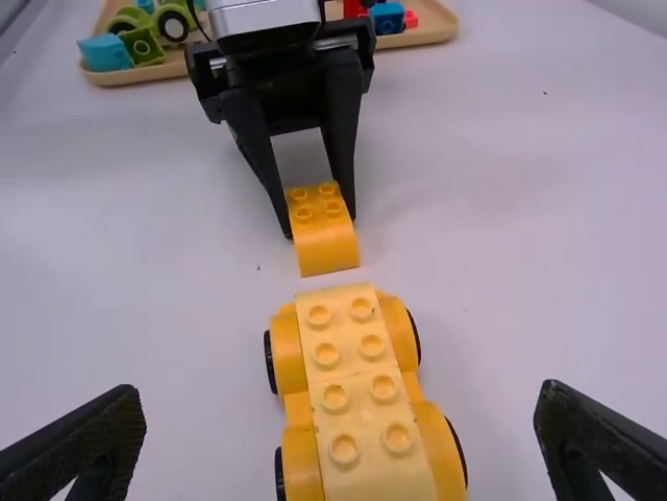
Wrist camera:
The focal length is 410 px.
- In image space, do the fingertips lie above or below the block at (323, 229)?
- In the picture, the fingertips are below the block at (323, 229).
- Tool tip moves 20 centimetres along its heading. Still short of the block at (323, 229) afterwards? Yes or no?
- No.
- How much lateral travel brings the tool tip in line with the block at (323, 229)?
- Close to 0.7 centimetres to the left.
